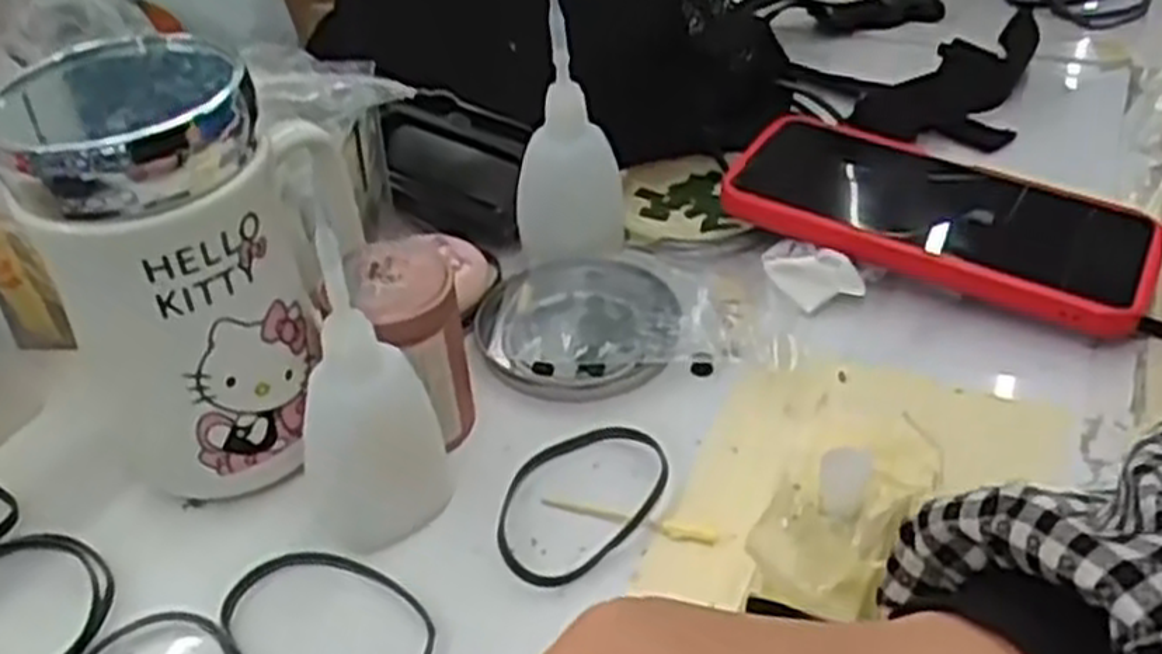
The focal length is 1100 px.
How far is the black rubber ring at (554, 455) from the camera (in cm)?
36.5
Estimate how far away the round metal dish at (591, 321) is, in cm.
43.1
